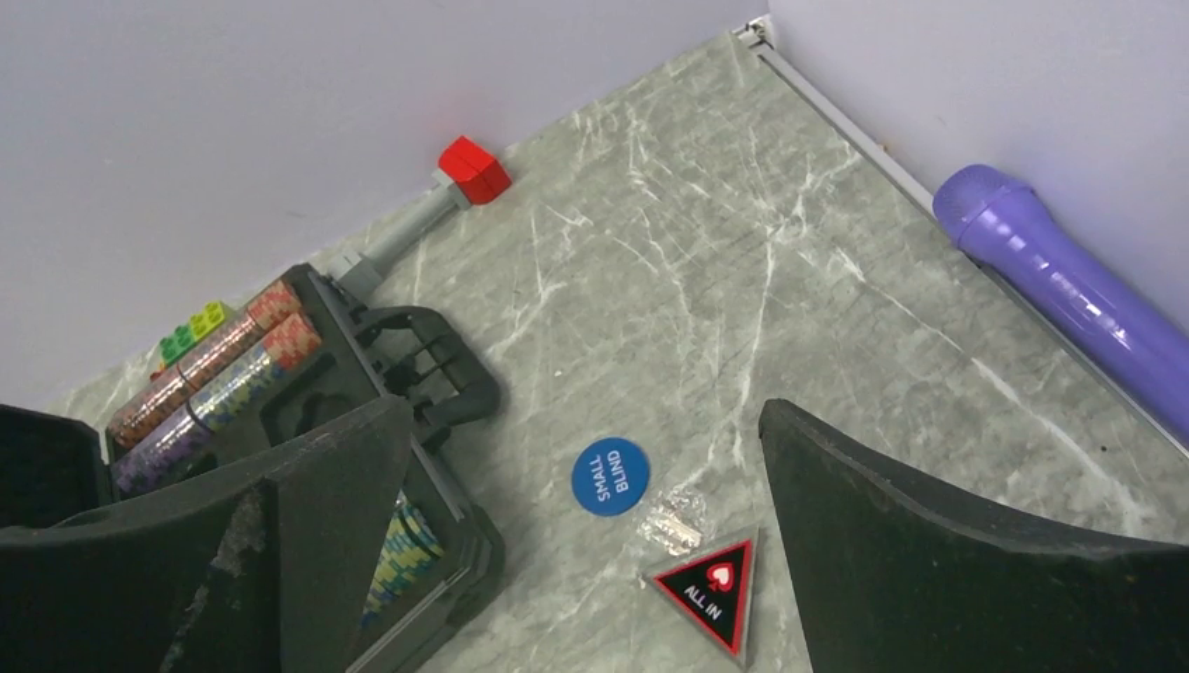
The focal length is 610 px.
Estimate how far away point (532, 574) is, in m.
0.36
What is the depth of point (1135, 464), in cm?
28.7
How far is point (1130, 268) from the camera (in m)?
0.31
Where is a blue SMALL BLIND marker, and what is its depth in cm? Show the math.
Pixel: (609, 480)
Endpoints: (592, 512), (628, 440)
Size in pixels = √((628 − 592)² + (512 − 440)²) = 80 px
True size ≈ 4.8 cm
Depth = focal length × true size ÷ size in pixels = 610 × 4.8 ÷ 80 = 36.6 cm
